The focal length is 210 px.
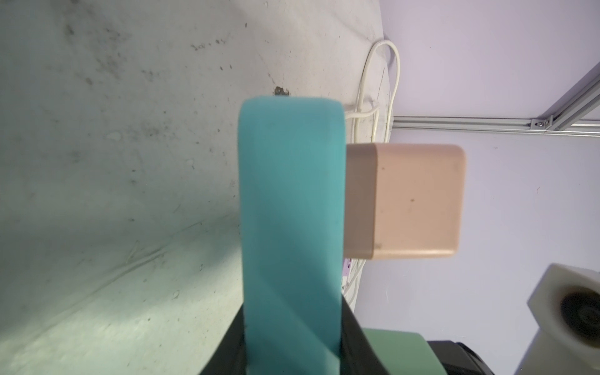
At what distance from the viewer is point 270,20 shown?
149 mm

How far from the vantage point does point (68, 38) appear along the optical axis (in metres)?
0.070

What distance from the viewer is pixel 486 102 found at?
1.848 ft

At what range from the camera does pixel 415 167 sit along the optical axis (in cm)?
7.7

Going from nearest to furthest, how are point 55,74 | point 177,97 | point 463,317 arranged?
1. point 55,74
2. point 177,97
3. point 463,317

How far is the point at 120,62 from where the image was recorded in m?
0.083

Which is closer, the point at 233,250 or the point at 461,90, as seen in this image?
the point at 233,250

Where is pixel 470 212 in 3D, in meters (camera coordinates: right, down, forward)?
(0.524, 0.079, 0.628)

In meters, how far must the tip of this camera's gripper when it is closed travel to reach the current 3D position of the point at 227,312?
0.091

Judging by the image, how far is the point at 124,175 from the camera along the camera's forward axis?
3.55 inches

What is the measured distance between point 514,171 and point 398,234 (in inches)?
30.92

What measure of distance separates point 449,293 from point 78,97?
0.829m

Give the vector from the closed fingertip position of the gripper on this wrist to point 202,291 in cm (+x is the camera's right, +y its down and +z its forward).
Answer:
(-5.9, 1.4, 4.2)

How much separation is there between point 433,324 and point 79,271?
815mm

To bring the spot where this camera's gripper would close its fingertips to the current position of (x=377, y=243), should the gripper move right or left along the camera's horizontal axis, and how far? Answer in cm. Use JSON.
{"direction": "right", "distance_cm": 3.2}

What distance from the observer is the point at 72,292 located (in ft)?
0.268

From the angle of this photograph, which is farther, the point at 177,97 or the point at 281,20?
the point at 281,20

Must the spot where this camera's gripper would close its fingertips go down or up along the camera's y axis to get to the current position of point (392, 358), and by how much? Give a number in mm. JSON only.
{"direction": "down", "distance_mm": 20}

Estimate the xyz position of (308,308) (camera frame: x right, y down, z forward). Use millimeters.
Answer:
(4, 35, 63)

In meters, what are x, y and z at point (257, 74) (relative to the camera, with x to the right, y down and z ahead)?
(-0.026, -0.072, 0.147)

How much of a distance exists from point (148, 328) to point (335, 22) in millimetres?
295

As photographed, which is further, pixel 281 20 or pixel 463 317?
pixel 463 317

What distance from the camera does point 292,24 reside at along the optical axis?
0.170 meters

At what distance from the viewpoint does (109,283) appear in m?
0.092

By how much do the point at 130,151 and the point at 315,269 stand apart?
0.294 ft

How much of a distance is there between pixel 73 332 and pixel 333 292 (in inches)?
4.15

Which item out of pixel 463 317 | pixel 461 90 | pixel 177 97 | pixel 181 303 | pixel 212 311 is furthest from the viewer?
pixel 463 317
